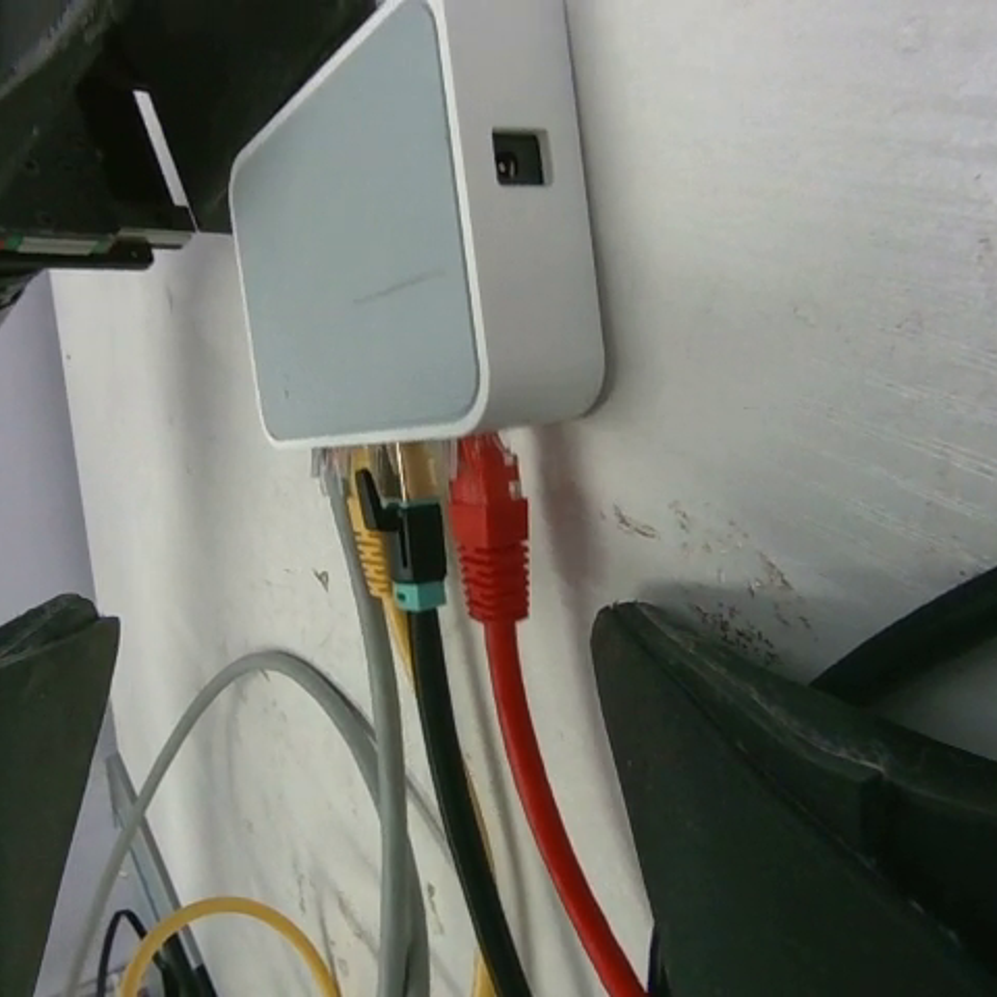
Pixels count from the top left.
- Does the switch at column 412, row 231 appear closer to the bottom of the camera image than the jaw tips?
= nope
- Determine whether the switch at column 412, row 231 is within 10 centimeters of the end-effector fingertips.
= yep
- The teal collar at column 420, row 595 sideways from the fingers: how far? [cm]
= right 1.3
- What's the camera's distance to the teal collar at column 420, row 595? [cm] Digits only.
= 17.8
